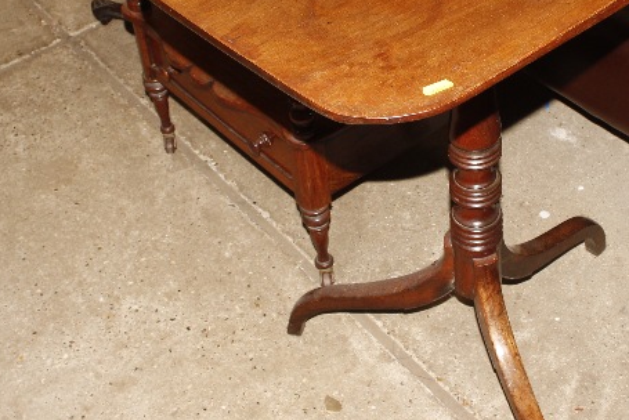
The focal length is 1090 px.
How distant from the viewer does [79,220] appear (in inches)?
107

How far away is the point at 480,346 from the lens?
7.64ft

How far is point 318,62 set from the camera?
4.77 ft

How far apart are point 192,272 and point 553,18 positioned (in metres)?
1.32

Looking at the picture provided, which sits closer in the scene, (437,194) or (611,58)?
(611,58)

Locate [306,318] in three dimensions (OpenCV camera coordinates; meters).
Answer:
(-0.01, 0.23, 2.37)

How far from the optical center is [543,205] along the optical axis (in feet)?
8.48

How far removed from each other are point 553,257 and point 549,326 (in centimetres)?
15

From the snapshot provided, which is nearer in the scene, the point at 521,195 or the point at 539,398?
the point at 539,398

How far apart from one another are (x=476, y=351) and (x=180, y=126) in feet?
3.53

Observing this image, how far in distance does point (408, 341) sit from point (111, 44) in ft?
4.58

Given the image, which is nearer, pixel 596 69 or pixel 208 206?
pixel 596 69

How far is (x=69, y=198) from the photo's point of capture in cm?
278

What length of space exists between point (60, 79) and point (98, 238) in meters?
0.66

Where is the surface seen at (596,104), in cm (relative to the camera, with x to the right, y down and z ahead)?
(63, -23, 238)

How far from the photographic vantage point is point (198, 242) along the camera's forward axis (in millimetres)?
2629

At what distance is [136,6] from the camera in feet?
8.50

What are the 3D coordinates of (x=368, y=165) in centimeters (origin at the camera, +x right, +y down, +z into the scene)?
(12, -10, 239)

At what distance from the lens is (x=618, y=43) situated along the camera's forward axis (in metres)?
2.21

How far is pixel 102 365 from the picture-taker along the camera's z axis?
2.40 meters

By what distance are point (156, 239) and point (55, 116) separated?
585 mm
